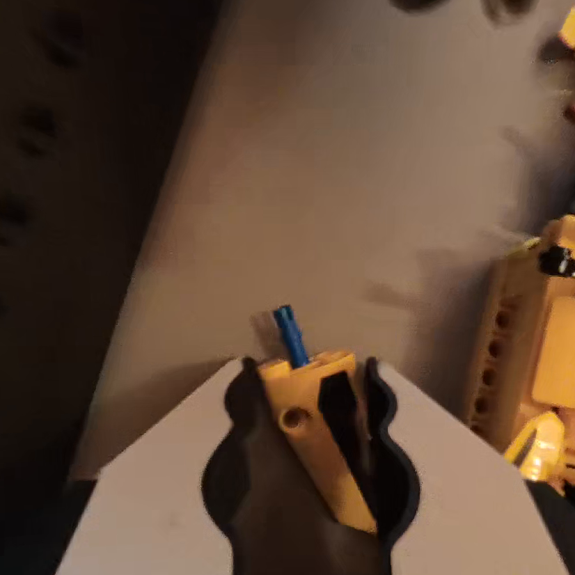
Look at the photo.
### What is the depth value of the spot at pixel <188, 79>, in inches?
6.4 in

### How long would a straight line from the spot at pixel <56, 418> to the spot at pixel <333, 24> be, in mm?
127 mm

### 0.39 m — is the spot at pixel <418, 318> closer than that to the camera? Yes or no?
yes

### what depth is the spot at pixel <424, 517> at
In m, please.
0.079 m

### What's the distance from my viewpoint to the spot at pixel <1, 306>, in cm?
13.5 cm

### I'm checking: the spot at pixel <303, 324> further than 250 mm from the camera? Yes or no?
no

